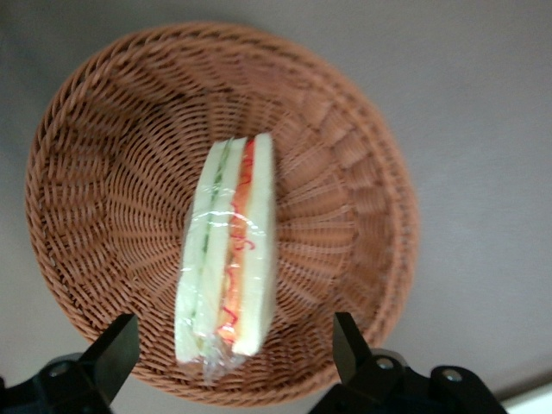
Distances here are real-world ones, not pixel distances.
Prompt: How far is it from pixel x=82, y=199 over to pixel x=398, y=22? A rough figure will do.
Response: roughly 0.28 m

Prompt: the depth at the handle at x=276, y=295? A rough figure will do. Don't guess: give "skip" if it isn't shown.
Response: skip

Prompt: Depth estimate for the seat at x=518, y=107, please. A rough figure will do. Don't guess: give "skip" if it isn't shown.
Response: skip

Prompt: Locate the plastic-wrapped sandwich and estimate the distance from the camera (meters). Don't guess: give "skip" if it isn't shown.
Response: x=228, y=250, 0.19 m

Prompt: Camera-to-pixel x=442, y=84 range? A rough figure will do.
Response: About 0.24 m from the camera.

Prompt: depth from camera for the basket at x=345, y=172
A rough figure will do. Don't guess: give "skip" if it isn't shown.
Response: The camera is 0.25 m from the basket at x=345, y=172.

